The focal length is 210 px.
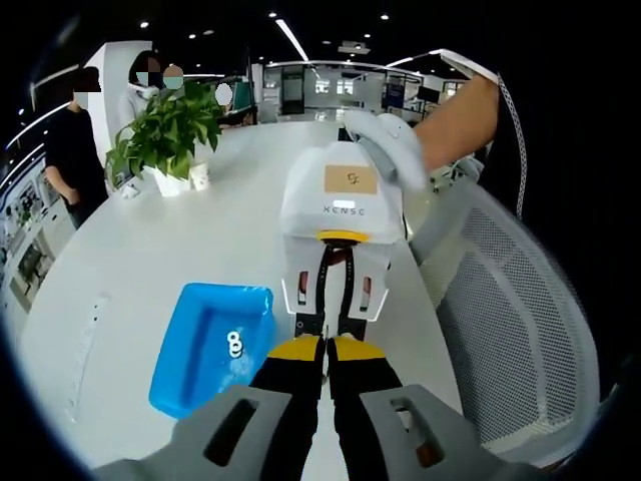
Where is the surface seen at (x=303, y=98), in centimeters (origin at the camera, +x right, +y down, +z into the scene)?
(-50.3, -354.5, 438.9)

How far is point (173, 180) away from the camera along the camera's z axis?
50.0cm

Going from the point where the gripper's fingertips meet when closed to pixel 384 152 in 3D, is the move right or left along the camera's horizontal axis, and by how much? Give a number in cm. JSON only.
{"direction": "right", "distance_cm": 2.8}

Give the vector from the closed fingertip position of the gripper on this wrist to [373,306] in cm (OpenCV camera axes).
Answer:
(3.4, -0.8, 4.0)

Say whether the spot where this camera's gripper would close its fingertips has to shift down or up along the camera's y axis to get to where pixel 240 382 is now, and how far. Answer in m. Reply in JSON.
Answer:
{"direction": "down", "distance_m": 0.099}

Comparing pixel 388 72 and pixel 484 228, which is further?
pixel 388 72

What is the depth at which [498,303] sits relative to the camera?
19.7 centimetres

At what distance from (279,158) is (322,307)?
0.693 m

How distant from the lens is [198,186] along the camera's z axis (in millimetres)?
540

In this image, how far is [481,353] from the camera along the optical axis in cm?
19.0

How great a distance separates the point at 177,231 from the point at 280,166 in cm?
39.6

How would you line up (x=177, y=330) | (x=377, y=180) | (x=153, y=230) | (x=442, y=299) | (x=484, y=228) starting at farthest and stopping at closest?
(x=153, y=230) > (x=442, y=299) > (x=484, y=228) > (x=177, y=330) > (x=377, y=180)

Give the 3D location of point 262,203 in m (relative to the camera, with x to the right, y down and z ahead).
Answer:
(-0.143, -0.087, 0.474)

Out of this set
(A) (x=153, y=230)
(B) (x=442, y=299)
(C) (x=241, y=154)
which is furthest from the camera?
(C) (x=241, y=154)

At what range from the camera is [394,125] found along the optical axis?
9.6cm

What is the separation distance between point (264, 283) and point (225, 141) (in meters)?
1.083

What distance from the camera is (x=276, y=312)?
0.867ft

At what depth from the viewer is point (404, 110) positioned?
3.700m

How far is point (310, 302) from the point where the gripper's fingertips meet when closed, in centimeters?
4.7

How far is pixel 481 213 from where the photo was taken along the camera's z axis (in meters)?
0.252

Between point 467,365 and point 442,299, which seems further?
point 442,299

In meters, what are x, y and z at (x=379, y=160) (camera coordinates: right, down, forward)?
(0.029, -0.042, 0.103)

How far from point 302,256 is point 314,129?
125.1cm

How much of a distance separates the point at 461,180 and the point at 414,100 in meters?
4.905

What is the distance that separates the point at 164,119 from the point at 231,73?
145.5 cm

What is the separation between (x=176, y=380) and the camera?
0.158 meters

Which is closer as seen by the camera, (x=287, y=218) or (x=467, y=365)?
(x=287, y=218)
